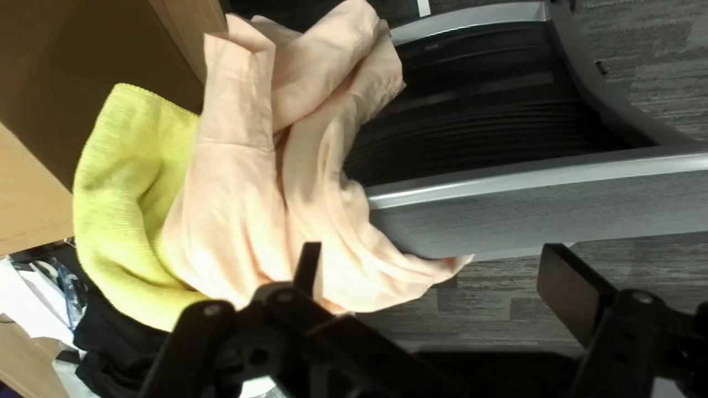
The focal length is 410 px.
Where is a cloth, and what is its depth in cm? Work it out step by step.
Pixel: (134, 161)
Edge pixels: (131, 85), (143, 323)
Apparent size = √((143 − 131)² + (323 − 85)²) = 238 px
Physical size ≈ 16.8 cm
Distance = focal length × physical size / apparent size = 410 × 16.8 / 238 = 28.9 cm
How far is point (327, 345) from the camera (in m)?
0.088
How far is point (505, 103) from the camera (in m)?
0.531
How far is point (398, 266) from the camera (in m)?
0.237
